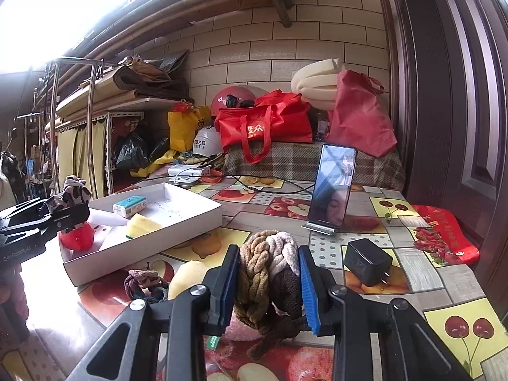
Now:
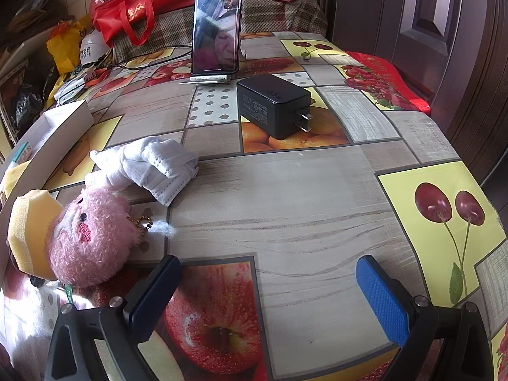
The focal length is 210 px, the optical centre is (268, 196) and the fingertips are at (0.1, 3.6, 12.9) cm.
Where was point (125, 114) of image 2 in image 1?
[252, 233]
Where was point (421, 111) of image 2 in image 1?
[464, 263]
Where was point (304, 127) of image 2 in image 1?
[385, 280]
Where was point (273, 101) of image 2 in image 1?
[370, 262]
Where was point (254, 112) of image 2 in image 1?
[355, 266]
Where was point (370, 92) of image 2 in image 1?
[430, 252]
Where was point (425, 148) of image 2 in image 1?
[459, 293]
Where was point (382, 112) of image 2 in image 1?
[435, 269]
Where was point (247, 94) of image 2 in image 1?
[353, 253]
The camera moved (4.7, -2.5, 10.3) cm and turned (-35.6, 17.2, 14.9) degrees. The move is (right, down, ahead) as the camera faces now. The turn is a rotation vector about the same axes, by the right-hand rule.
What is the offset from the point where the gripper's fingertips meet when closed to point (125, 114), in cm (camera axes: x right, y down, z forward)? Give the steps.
In image 1: (252, 233)
Lens distortion: too large to triangulate
Depth by eye ≈ 21.7 cm
Right of the camera ≈ -19.3 cm
Down from the camera ≈ -11.0 cm
Offset = (right, down, depth) - fingertips = (-19.3, -11.0, 21.7) - (0.1, 3.6, 12.9) = (-19.4, -14.6, 8.8) cm
Would the fingertips close on that exact spot? no
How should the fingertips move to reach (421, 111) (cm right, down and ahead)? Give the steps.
In image 1: (464, 263)
Lens distortion: too large to triangulate
Depth by eye ≈ 19.7 cm
Right of the camera ≈ 19.5 cm
Down from the camera ≈ -10.9 cm
Offset = (right, down, depth) - fingertips = (19.5, -10.9, 19.7) - (0.1, 3.6, 12.9) = (19.4, -14.5, 6.8) cm
Would the fingertips close on that exact spot? no
